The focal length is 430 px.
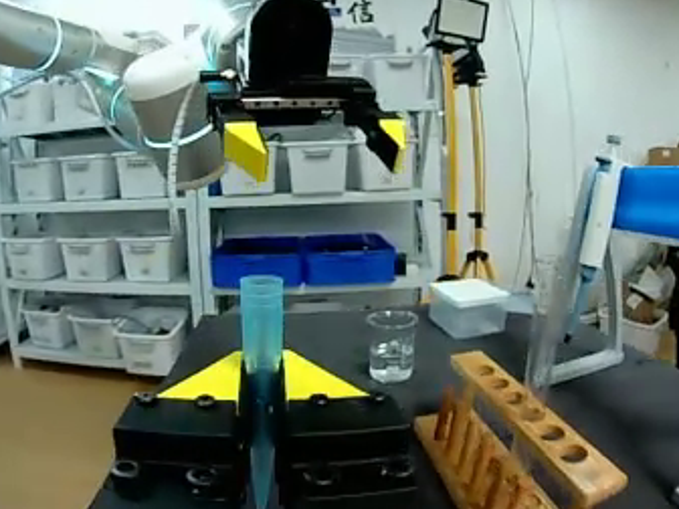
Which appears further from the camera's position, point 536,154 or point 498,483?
point 536,154

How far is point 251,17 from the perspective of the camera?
281 millimetres

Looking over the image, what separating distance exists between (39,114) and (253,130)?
2208 mm

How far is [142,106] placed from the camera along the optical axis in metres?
0.42

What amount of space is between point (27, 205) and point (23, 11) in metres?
1.80

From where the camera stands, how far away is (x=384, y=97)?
192.3 centimetres

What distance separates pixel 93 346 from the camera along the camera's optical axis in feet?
6.28

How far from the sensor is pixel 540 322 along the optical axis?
0.894 feet

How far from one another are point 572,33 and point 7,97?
12.452 feet

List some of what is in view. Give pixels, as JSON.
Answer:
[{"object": "test tube", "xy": [257, 324]}]

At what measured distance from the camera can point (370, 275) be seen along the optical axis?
1958 mm

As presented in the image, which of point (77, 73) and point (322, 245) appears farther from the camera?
point (322, 245)

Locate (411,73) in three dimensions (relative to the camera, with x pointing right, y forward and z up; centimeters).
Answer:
(36.8, 189.6, 84.7)

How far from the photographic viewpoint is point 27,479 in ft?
3.53

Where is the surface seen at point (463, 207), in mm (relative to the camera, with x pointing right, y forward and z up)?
(763, 2515, 271)

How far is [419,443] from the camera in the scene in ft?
1.32

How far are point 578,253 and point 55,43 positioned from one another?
79.0 cm

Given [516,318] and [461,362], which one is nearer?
[461,362]
